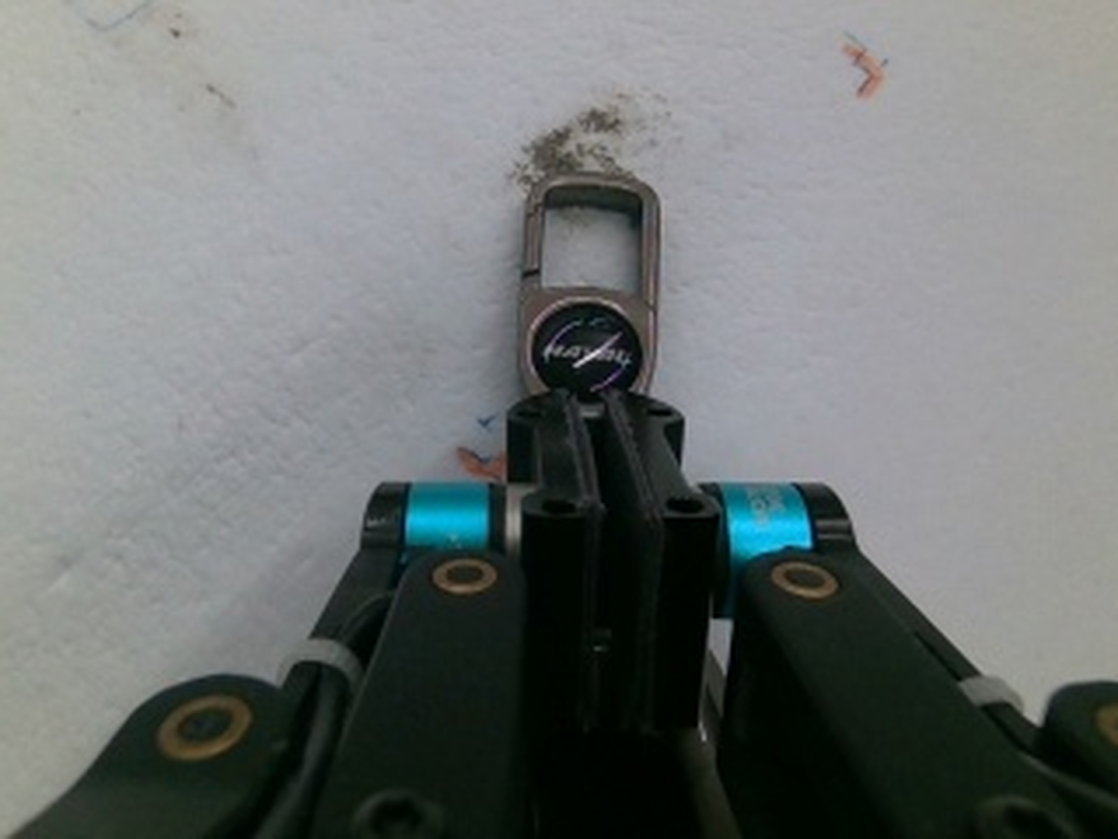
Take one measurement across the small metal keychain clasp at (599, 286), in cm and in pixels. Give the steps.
Real span ≈ 2.1 cm
Edge pixels: (523, 283), (656, 289)
Apparent span = √((656 - 523)² + (289 - 283)²) = 133 px
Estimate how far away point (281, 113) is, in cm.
13.4
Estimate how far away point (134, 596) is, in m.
0.113
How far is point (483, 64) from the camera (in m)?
0.137
